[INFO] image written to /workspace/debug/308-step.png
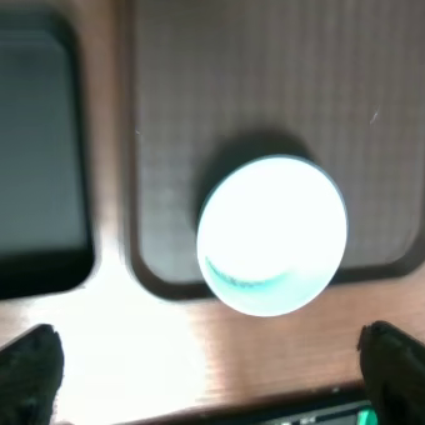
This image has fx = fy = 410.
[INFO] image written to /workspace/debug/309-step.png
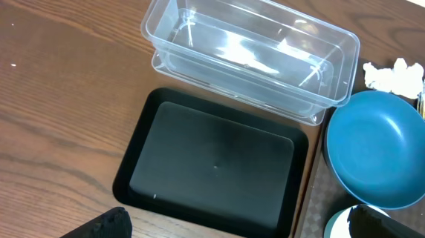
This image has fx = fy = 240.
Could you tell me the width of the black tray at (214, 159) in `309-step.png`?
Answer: 0.197 meters.
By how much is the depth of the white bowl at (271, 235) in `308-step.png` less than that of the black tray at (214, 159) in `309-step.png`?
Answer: 0.059 meters.
